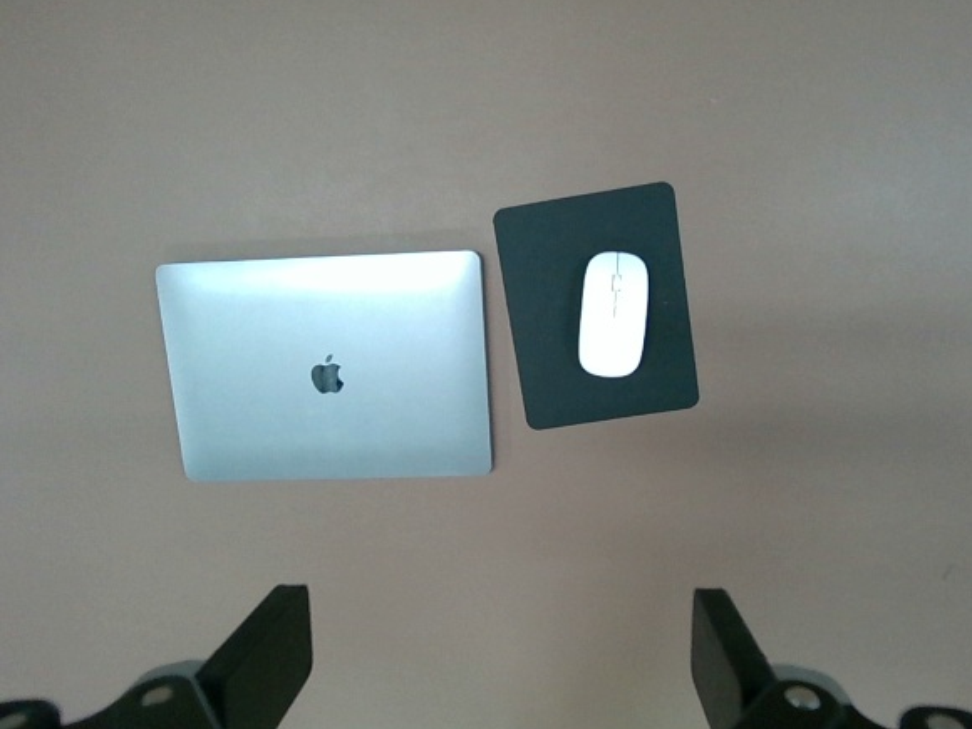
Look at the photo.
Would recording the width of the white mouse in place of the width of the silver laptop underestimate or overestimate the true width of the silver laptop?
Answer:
underestimate
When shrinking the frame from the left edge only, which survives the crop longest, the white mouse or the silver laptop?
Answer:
the white mouse
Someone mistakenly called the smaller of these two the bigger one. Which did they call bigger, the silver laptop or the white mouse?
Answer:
the white mouse
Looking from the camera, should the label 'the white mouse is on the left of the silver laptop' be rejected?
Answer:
yes
